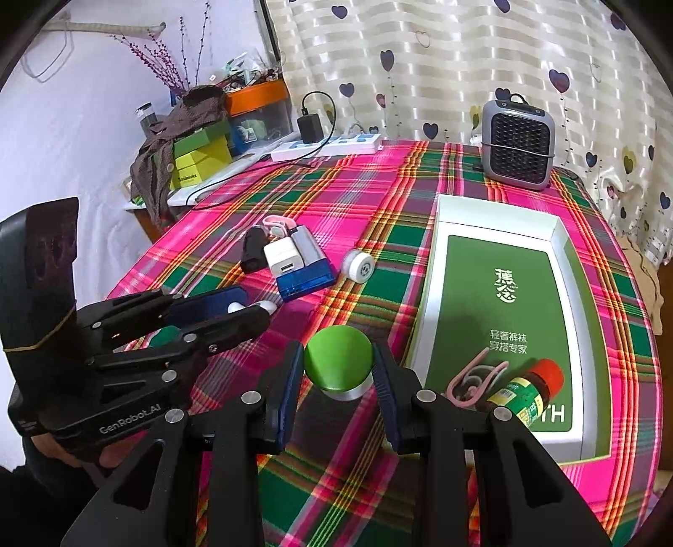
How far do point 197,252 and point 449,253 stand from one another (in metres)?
0.331

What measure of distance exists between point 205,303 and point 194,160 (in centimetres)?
61.2

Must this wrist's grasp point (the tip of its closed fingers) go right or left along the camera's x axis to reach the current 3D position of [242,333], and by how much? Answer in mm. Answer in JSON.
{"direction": "left", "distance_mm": 53}

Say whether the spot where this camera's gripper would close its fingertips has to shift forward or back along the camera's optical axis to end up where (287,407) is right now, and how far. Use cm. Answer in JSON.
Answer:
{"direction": "back", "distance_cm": 5.2}

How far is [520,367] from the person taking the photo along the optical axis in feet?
0.467

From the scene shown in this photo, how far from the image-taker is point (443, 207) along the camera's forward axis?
251 mm

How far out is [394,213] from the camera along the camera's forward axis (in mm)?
303

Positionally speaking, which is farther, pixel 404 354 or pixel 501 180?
pixel 501 180

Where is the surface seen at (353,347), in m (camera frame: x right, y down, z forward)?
(0.008, 0.030, 0.116)

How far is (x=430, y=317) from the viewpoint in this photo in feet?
0.626

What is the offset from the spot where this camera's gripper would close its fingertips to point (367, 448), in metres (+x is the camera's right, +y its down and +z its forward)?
(0.019, 0.067, 0.007)

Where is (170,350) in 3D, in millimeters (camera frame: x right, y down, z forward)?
(-76, 31, 100)

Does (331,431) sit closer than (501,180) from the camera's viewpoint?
Yes

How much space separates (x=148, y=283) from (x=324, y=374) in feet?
1.148

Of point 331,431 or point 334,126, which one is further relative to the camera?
point 334,126

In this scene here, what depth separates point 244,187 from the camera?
18.75 inches

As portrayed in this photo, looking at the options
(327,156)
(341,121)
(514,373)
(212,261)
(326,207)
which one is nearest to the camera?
(514,373)

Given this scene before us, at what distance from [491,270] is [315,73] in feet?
2.407

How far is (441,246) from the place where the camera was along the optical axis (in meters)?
0.240

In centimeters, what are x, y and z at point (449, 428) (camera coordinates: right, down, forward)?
(3.3, 4.2, 6.0)

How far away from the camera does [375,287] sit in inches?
8.97

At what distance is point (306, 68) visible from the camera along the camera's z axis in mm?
566

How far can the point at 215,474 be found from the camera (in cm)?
4.5

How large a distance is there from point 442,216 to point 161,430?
0.289 meters

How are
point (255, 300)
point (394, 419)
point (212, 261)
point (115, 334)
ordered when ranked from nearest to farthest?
point (394, 419) < point (115, 334) < point (255, 300) < point (212, 261)

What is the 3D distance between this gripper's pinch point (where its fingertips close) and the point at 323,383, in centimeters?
2.3

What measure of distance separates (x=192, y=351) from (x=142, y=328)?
0.210 ft
